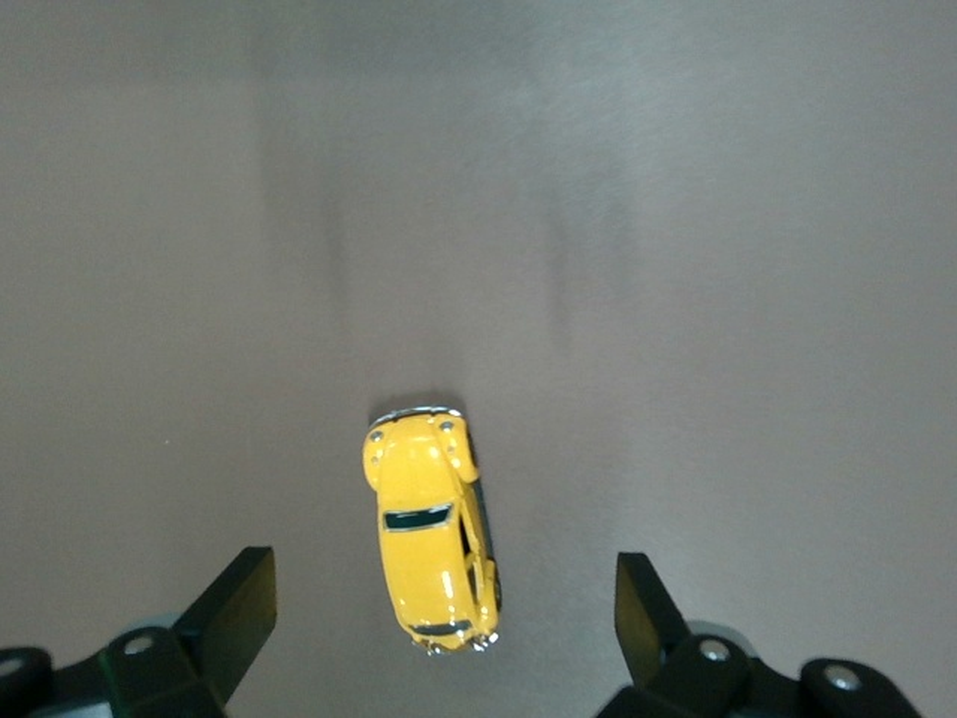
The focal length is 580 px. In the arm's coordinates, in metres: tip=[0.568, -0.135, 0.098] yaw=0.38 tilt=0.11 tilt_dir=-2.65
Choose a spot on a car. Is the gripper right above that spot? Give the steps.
Car: at (432, 540)
Spot straight below the gripper: (486, 479)
Offset right in the image ≈ -0.020 m
Offset up in the image ≈ -0.018 m
Image right, in the arm's axes = (cos(yaw), sin(yaw)) = (cos(0.38), sin(0.38)) = (0.929, 0.371)
Image up, in the arm's axes = (-sin(yaw), cos(yaw)) = (-0.371, 0.929)
Move = offset right × image right + offset up × image up = -0.020 × (0.929, 0.371) + (-0.018) × (-0.371, 0.929) = (-0.012, -0.024) m
Goal = tip + move = (0.568, -0.135) + (-0.012, -0.024) = (0.556, -0.159) m
Length of the move = √((-0.012)² + (-0.024)²) = 0.027 m
Lined up (within 0.02 m)? 0.027 ≥ 0.02, so no
